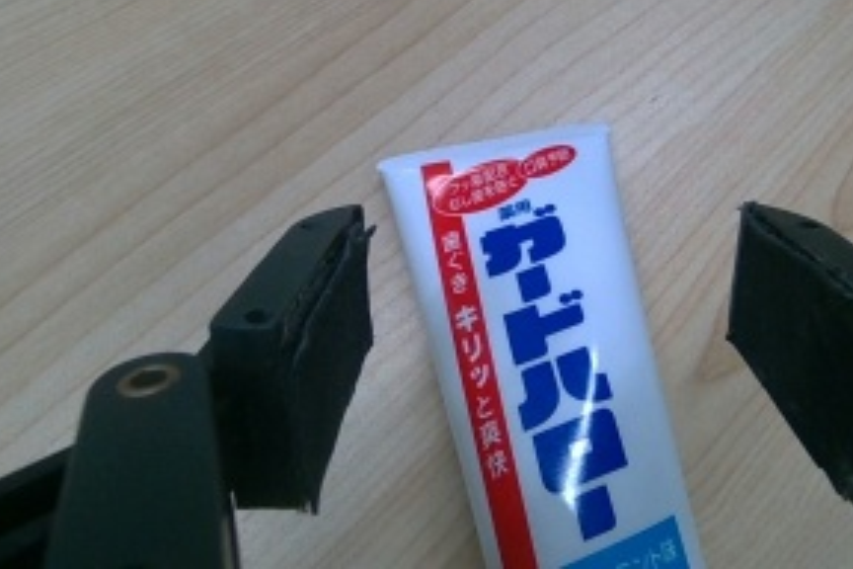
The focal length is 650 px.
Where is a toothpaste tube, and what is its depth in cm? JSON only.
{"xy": [504, 203], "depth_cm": 15.9}
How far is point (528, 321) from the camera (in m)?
0.145
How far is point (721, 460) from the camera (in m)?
0.156
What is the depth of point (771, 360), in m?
0.090
